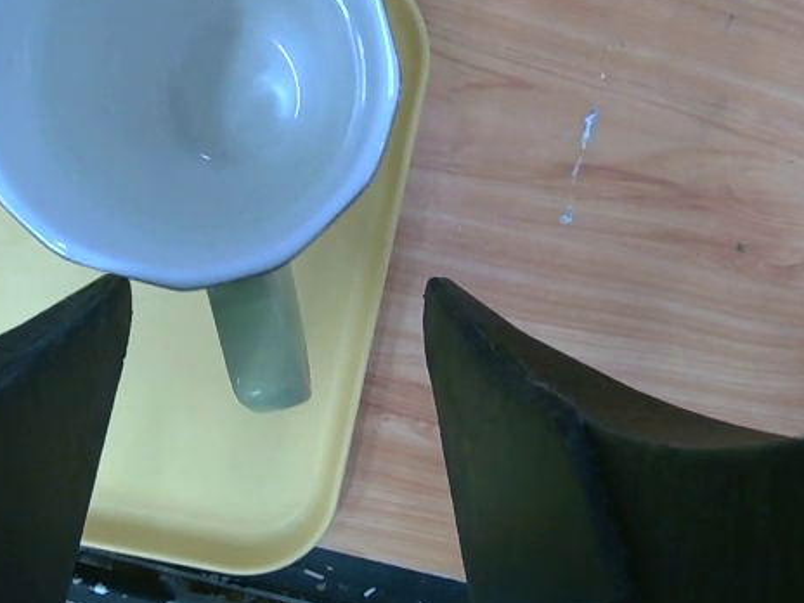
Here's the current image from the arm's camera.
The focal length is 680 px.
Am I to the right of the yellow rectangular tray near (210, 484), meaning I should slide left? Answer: Yes
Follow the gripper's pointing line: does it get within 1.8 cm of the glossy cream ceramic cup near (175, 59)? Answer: No
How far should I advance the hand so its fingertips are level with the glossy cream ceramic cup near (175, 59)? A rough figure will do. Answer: 0.06 m in the pointing direction.
